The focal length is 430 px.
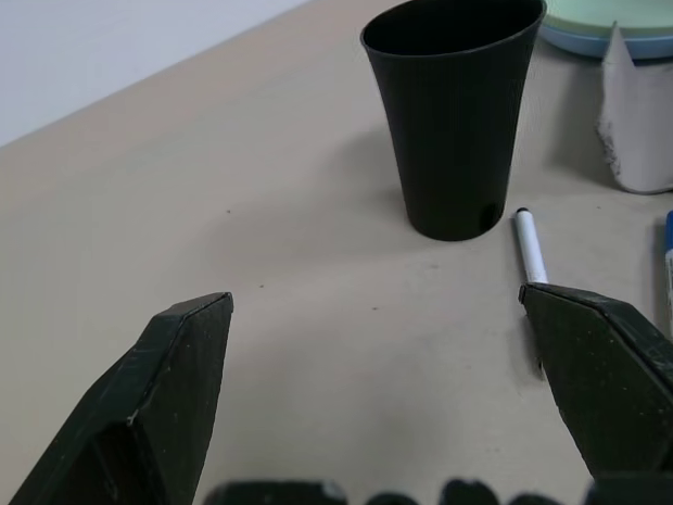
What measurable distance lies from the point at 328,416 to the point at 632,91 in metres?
0.285

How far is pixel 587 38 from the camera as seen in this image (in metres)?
0.325

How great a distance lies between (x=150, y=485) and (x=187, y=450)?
1.0 centimetres

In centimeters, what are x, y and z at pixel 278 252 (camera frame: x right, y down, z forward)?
(-3.4, 0.0, 25.0)

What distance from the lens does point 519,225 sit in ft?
0.722

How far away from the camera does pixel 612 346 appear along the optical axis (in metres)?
0.071

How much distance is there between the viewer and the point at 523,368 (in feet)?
0.570

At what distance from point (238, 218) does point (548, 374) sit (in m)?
0.222

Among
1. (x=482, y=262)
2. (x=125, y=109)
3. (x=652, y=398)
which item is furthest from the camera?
(x=125, y=109)

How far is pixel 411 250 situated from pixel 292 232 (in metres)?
0.074

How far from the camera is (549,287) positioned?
96 millimetres

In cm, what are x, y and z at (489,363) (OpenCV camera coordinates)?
(6.4, 4.6, 17.8)

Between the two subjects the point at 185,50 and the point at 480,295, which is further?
the point at 185,50

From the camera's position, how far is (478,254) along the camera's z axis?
21.9 cm

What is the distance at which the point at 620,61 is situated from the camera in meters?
0.282

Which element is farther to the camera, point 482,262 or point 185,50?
point 185,50

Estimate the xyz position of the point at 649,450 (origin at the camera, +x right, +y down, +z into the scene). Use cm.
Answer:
(4.7, 3.0, 6.3)

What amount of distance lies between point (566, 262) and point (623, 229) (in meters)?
0.037

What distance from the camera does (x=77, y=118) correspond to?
1.463ft

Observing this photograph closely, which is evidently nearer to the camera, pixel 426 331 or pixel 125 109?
pixel 426 331

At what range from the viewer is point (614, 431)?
0.232ft

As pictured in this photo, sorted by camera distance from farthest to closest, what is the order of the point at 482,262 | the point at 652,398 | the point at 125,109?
the point at 125,109
the point at 482,262
the point at 652,398
